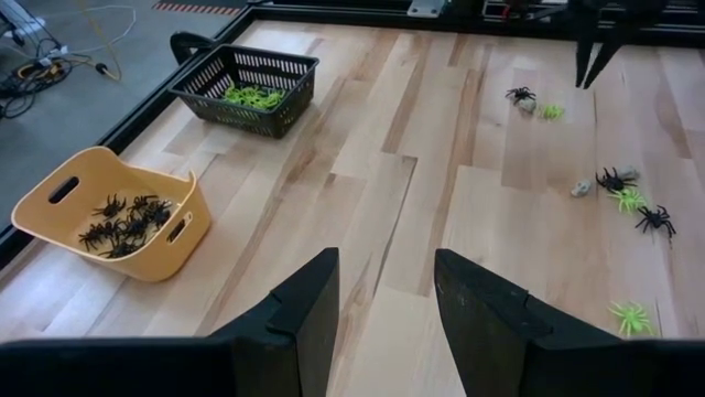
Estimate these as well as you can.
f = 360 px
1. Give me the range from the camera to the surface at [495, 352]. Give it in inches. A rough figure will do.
I'd say 3 in.
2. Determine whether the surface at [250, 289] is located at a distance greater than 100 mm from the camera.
Yes
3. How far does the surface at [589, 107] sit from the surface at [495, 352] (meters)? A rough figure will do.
Close to 0.45 m.
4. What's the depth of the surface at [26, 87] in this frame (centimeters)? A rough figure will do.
Around 223 cm.
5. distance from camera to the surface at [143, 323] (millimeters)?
It's 299 mm away.
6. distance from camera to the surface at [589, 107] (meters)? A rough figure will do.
It's about 0.41 m away.
